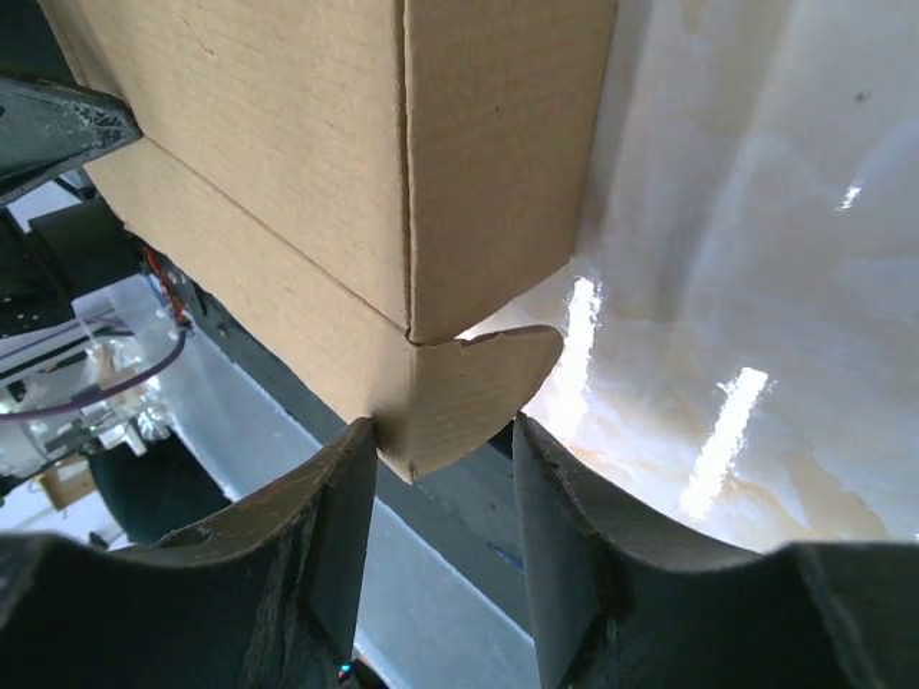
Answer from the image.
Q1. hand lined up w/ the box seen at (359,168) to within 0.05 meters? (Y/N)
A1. N

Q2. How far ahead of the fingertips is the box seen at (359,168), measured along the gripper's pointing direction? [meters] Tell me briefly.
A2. Looks like 0.009 meters.

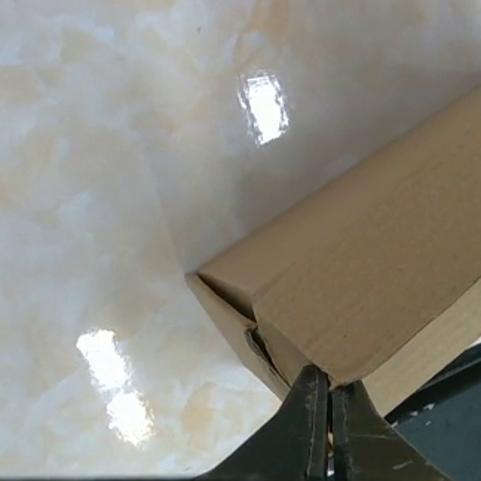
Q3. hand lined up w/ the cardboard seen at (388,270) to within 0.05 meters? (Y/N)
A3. Y

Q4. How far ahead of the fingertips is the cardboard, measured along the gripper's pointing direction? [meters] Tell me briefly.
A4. Looks like 0.019 meters.

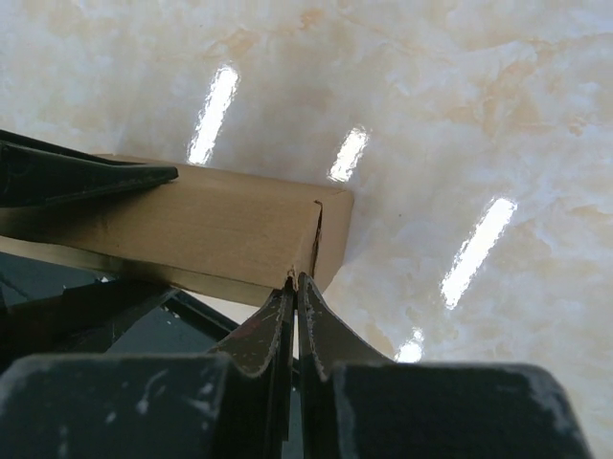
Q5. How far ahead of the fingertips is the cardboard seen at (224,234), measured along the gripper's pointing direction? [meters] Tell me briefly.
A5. Looks like 0.012 meters.

